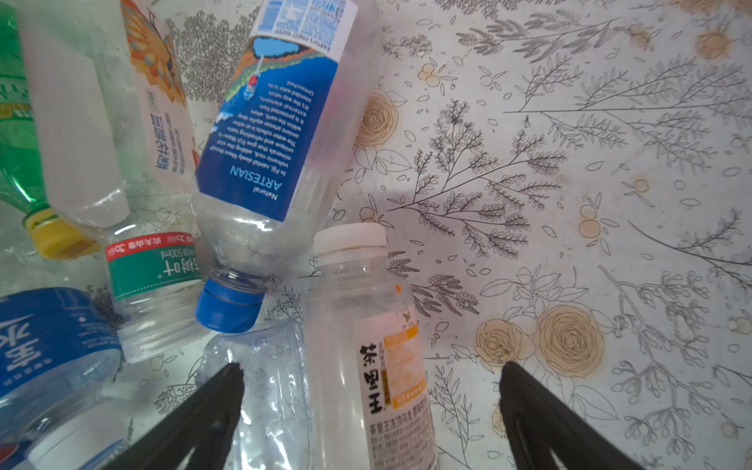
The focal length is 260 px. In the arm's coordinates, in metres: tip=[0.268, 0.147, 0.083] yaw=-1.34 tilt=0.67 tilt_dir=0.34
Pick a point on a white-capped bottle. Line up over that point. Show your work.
White-capped bottle: pixel (358, 325)
Spot straight below the gripper: (371, 367)
Gap right in the picture: about -0.006 m
Gap up in the picture: about 0.016 m
Picture right, in the arm's axes = (cos(yaw), sin(yaw)) = (cos(-1.34), sin(-1.34)) = (0.229, -0.973)
Picture up, in the arm's axes = (-sin(yaw), cos(yaw)) = (0.973, 0.229)
Move = gap right * picture right + gap up * picture up = -0.006 * (0.229, -0.973) + 0.016 * (0.973, 0.229) = (0.014, 0.010) m
New position = tip + move = (0.268, 0.147) + (0.014, 0.010) = (0.282, 0.157) m
Distance to move = sqrt(0.014^2 + 0.010^2) = 0.017 m
Lined up already (within 0.02 m)? 0.017 < 0.02, so yes
